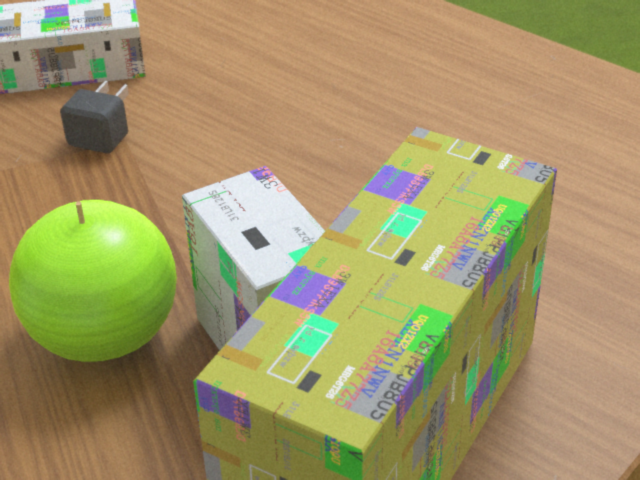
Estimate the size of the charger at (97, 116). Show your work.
Actual span ≈ 3.5 cm
Endpoints: (61, 116), (125, 117)
Span in pixels = √((125 - 61)² + (117 - 116)²) = 64 px
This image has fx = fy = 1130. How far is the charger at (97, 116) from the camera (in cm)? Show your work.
Depth = focal length × actual span / span in pixels = 1130 × 3.5 / 64 = 61.8 cm
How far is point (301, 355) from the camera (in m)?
0.37
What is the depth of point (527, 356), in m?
0.51
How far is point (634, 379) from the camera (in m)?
0.49
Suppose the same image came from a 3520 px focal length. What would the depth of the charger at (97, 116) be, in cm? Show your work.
Depth = focal length × actual span / span in pixels = 3520 × 3.5 / 64 = 192.5 cm
